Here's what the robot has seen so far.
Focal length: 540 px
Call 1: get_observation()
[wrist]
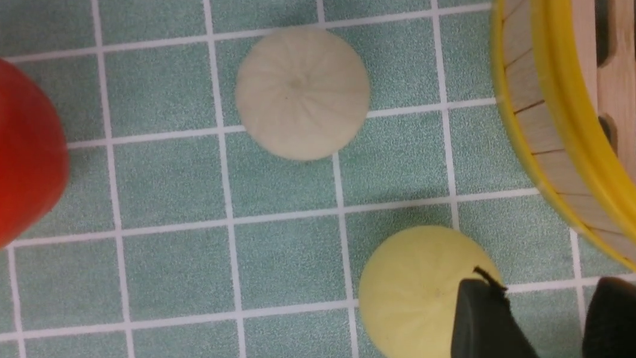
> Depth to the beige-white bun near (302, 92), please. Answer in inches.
7.5 inches
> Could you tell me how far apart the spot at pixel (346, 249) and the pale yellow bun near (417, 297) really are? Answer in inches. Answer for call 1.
1.7 inches
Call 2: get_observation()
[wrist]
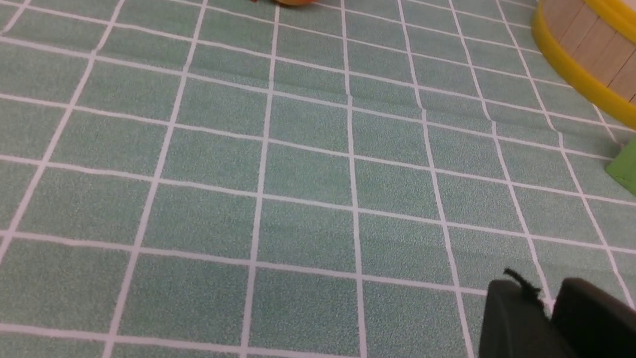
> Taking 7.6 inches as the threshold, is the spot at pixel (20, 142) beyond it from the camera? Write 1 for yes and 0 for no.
1
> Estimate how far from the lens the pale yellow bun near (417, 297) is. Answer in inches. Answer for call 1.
7.3 inches
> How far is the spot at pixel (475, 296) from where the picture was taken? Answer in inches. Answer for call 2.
9.8 inches
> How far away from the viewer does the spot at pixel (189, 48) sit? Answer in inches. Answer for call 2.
12.7 inches
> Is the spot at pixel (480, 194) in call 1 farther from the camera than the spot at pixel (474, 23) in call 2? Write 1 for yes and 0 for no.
0
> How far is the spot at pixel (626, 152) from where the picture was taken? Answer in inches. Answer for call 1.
7.5 inches
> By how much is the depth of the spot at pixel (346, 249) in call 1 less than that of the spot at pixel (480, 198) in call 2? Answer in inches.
3.0 inches
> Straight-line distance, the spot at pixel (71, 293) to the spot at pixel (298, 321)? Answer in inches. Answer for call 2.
3.4 inches
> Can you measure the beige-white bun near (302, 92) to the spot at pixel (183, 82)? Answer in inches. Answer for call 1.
2.4 inches
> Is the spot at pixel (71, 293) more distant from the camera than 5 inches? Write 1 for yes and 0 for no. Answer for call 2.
1
